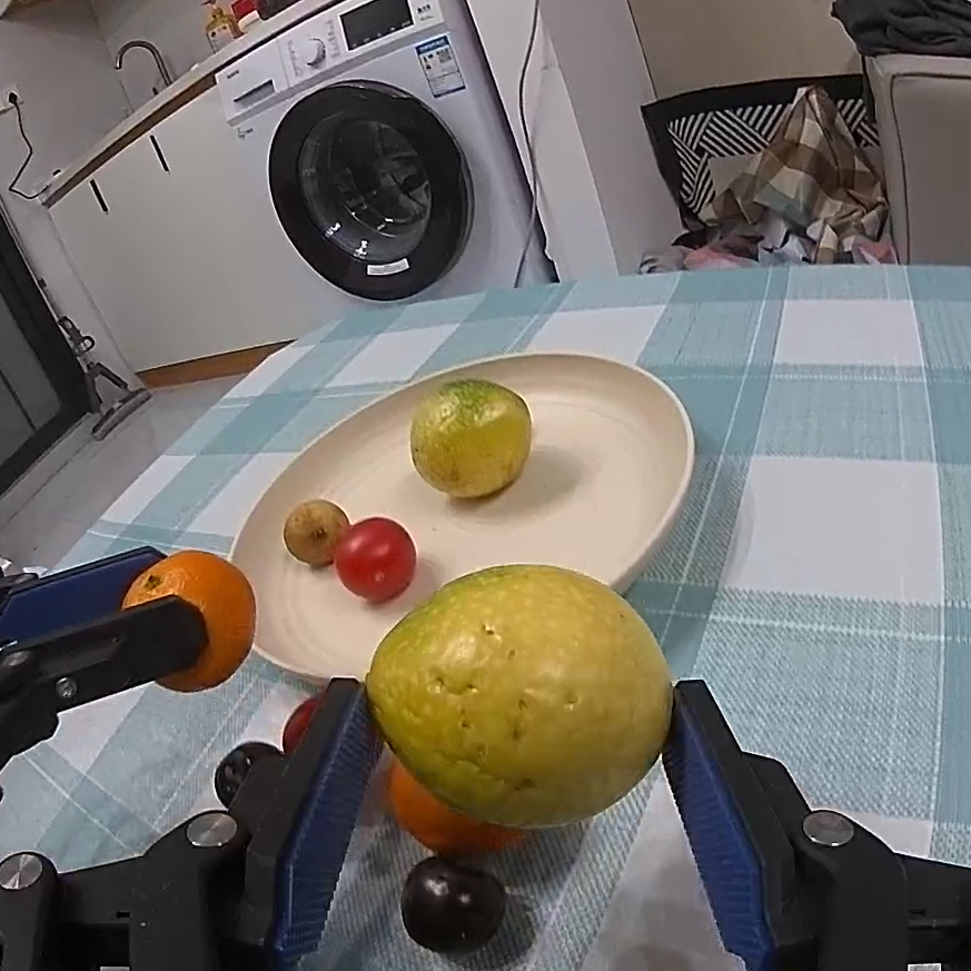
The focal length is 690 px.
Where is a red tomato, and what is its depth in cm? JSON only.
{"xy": [376, 553], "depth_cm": 24.4}
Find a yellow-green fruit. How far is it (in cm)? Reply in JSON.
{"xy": [518, 694], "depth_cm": 9.8}
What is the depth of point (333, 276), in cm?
135.3
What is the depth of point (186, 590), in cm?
16.2
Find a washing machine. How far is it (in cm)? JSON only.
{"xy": [383, 157], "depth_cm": 136.9}
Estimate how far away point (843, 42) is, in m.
1.06
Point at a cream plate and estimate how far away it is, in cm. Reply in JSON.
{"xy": [593, 503], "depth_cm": 26.5}
